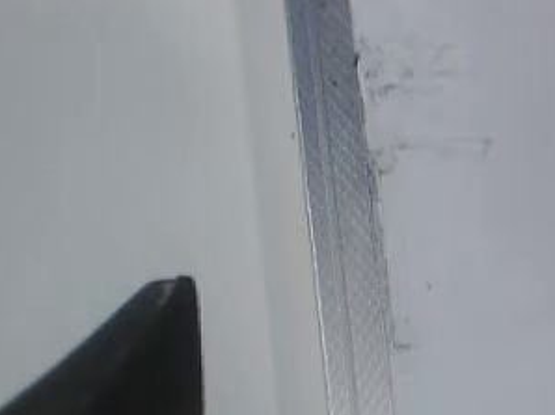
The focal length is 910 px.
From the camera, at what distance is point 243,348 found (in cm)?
26.4

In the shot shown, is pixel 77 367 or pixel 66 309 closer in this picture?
pixel 77 367

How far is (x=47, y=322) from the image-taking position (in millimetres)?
271

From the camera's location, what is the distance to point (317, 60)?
9.78 inches

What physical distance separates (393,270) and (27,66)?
0.116 m

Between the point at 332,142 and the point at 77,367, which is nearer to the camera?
the point at 77,367

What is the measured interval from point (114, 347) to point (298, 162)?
15.6 centimetres

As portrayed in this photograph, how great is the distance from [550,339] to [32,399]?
18.5 centimetres

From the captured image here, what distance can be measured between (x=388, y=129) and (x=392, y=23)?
1.15 inches

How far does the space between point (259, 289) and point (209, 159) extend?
3.9 centimetres

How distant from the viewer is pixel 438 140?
247 millimetres

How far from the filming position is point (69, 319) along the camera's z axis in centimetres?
27.0

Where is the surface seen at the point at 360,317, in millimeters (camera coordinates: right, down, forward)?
(23, 30, 256)

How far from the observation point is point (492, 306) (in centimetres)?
25.1

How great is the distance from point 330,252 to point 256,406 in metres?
0.048

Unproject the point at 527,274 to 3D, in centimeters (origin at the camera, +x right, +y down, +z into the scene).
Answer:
(6.8, 1.9, 24.9)

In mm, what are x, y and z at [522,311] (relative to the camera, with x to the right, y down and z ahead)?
(67, 29, 250)

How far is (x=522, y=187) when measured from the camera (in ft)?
0.805

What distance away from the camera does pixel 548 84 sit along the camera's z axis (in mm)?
240

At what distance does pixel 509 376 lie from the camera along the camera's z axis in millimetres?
253
